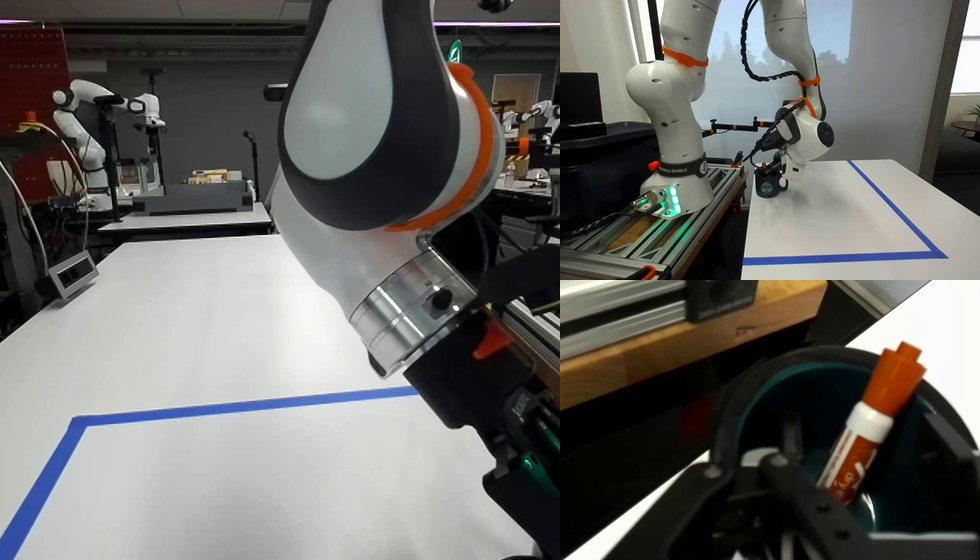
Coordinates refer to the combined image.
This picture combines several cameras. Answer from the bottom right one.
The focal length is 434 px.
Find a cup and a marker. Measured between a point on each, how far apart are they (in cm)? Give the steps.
Cup: pixel (729, 422), depth: about 15.4 cm
Marker: pixel (851, 459), depth: about 16.7 cm
Difference across the image: about 4.8 cm
Depth difference = 16.7 - 15.4 = 1.3 cm
Straight-line distance = sqrt(difference across the image^2 + depth difference^2) = sqrt(4.8^2 + 1.3^2) = 5.0 cm
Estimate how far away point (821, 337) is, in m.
1.35
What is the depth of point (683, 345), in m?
0.22
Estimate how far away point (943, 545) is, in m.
0.09
